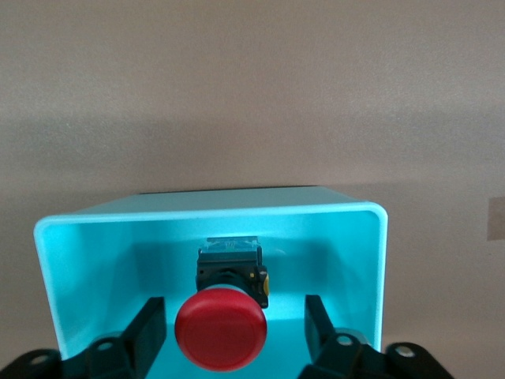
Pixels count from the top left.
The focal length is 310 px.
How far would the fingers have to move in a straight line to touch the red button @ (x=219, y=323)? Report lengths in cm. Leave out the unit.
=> 4.4
